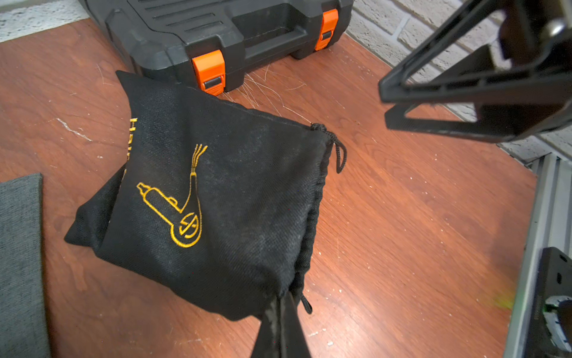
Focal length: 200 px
Estimate the extra distance from the camera to point (508, 203) compared with point (195, 180). Reply in plain English. Answer: With point (195, 180) set to zero depth, point (508, 203) sits at 6.1 inches.
Camera distance of point (154, 138)? Reply in plain English. Answer: From the viewpoint of this photo, point (154, 138) is 7.5 inches away.
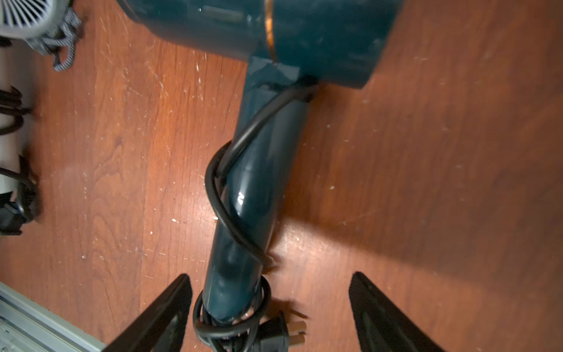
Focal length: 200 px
Camera distance of point (333, 106)? Reply in plain English. Answer: From the viewpoint of this photo, point (333, 106) is 4.7 inches away.
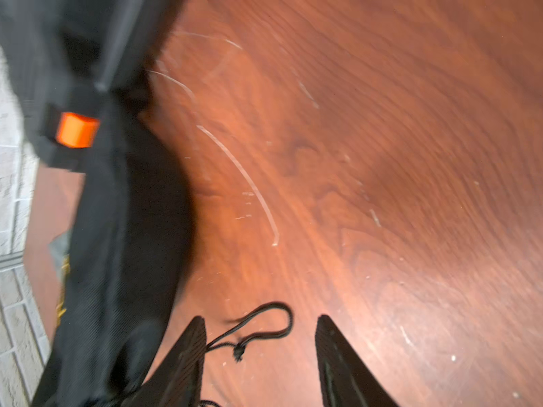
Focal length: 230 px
Camera distance of point (504, 173)? Reply in plain English. Answer: From the viewpoint of this photo, point (504, 173) is 4.1 inches away.
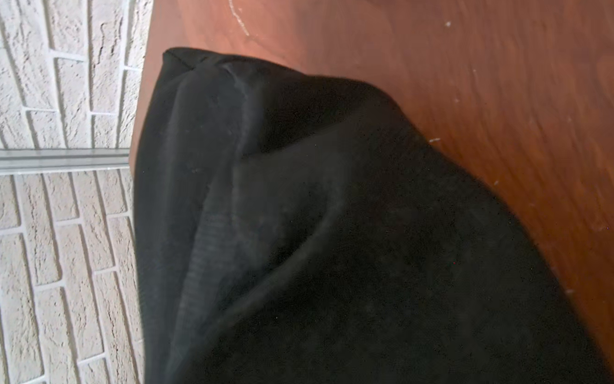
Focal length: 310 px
Camera distance of point (23, 251)? Reply in plain English. Answer: From the viewpoint of this photo, point (23, 251) is 26.7 inches away.
